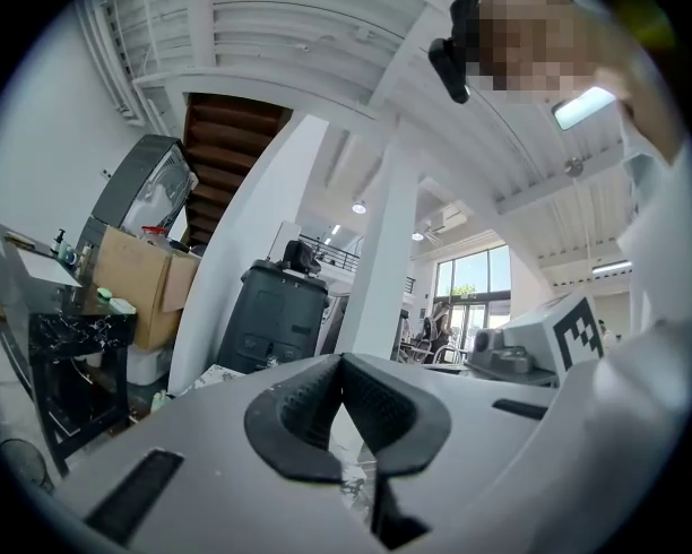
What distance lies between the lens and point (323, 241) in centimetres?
632.4

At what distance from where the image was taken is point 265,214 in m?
1.292

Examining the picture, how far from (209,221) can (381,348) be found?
2735mm

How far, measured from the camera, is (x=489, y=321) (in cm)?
420.9

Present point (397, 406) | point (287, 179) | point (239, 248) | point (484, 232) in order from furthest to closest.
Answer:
point (484, 232), point (287, 179), point (239, 248), point (397, 406)

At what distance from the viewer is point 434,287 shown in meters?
6.358

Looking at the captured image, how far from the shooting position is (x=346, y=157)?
14.222 feet

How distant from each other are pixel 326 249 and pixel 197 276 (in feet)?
18.918

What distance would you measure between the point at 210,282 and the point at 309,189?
575.2 centimetres

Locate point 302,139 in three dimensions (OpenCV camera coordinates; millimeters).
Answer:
(-409, -1323, 1333)

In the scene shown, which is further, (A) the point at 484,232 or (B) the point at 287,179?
(A) the point at 484,232

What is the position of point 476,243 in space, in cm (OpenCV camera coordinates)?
(459.2, -114.7, 511.8)

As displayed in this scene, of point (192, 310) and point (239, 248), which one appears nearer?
point (192, 310)

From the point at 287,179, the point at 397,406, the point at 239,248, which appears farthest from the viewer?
the point at 287,179

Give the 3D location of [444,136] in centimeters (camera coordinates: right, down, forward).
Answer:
(93.8, -130.7, 118.5)

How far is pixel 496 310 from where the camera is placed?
4079 mm

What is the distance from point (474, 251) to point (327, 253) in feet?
17.844

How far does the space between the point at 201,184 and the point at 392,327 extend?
273.3cm

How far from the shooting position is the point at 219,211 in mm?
1897

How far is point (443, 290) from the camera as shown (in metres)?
6.059

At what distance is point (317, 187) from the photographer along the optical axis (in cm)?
556.5

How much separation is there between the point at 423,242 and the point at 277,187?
6.394 m

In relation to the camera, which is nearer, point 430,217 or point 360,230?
point 430,217
